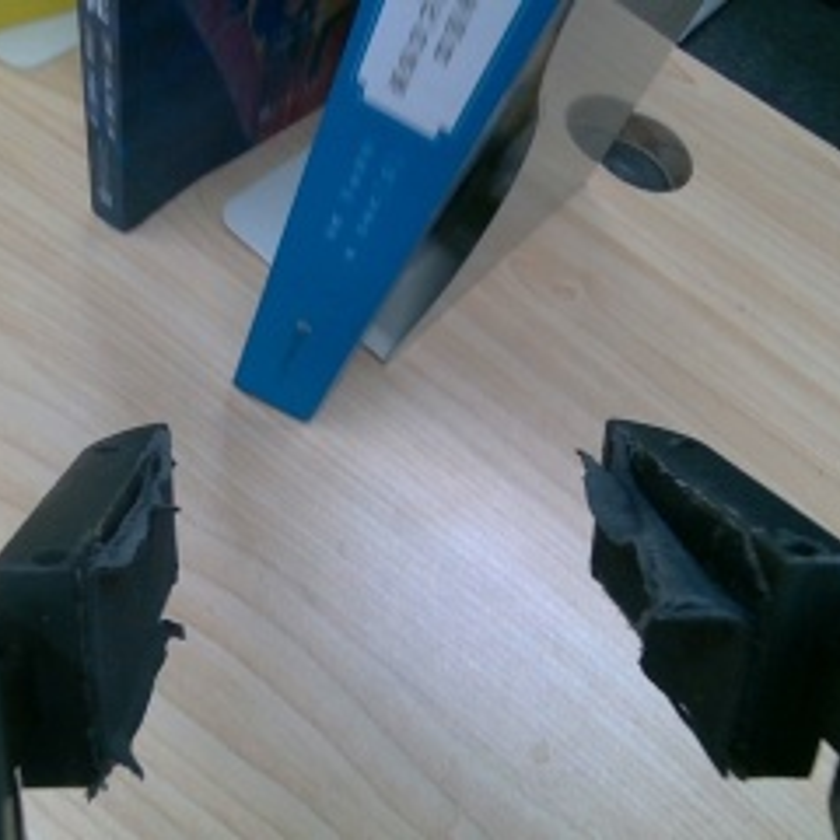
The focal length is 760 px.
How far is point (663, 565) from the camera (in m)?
0.08
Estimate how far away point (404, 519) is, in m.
0.23
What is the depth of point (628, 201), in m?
0.32
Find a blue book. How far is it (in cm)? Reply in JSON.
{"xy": [435, 50], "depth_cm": 12.3}
